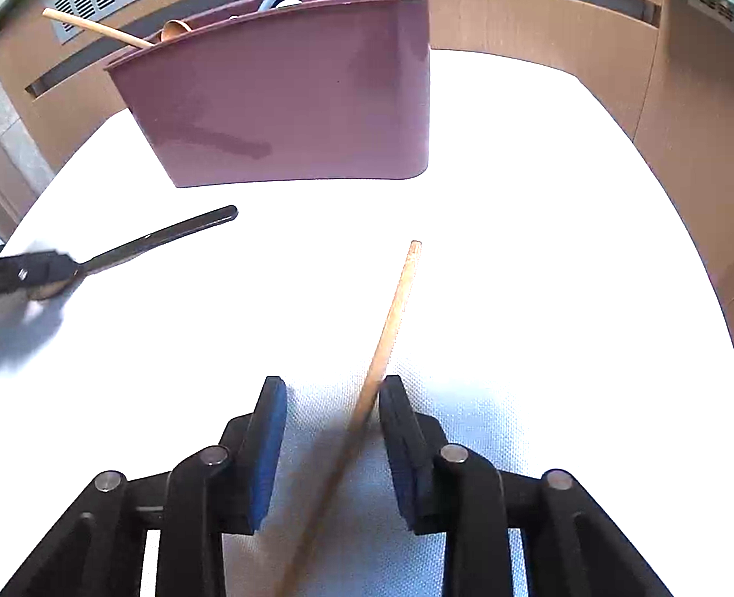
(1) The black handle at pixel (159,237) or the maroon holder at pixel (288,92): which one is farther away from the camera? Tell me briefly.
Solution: Looks like the black handle.
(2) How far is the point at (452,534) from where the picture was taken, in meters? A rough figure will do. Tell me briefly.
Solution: The depth is 0.06m.
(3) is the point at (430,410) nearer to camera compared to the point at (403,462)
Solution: Nope
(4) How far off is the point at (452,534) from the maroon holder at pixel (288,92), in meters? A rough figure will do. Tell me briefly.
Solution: roughly 0.18m
